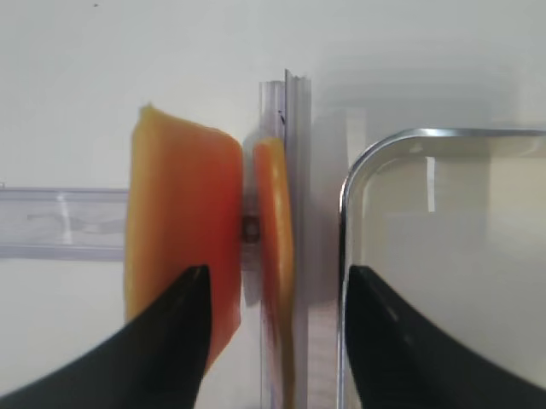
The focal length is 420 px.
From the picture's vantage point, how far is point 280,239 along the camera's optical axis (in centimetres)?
10.0

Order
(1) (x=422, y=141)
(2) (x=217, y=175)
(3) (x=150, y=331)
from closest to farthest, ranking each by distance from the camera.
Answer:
(3) (x=150, y=331) < (2) (x=217, y=175) < (1) (x=422, y=141)

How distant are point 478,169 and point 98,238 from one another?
7.05 inches

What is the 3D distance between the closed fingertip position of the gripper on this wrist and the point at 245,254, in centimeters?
7.4

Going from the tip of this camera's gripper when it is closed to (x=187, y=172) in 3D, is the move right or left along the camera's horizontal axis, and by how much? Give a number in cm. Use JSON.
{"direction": "left", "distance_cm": 2.3}

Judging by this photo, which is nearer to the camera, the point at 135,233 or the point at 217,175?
the point at 135,233

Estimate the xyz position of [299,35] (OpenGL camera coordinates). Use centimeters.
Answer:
(1.1, 6.7, -18.6)

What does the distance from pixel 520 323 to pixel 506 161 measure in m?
0.071

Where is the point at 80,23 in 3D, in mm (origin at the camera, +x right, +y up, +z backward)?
(-92, 77, -200)

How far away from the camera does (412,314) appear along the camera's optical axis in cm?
8.9

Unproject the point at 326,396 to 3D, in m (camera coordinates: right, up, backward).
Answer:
(0.024, -0.098, -0.197)

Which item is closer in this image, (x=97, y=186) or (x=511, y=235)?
(x=511, y=235)

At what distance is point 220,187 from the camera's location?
139 mm

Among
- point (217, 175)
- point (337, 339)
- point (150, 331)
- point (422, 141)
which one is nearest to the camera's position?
point (150, 331)

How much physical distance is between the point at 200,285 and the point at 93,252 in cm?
12.6

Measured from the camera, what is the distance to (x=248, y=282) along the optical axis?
0.196 metres

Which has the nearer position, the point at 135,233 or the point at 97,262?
the point at 135,233

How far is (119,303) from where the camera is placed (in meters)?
0.209

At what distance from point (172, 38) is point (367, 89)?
92 millimetres

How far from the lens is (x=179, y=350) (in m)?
0.089

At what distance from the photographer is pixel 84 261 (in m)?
0.209

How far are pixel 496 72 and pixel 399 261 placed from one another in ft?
0.295

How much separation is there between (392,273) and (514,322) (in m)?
0.055

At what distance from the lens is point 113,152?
0.665 feet

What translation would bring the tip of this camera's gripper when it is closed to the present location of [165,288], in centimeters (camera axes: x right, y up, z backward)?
(-2.6, 0.4, 2.3)

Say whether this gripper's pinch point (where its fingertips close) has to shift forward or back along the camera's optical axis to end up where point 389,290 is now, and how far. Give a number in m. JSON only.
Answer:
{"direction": "back", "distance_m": 0.020}

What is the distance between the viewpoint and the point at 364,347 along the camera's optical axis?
0.099 m
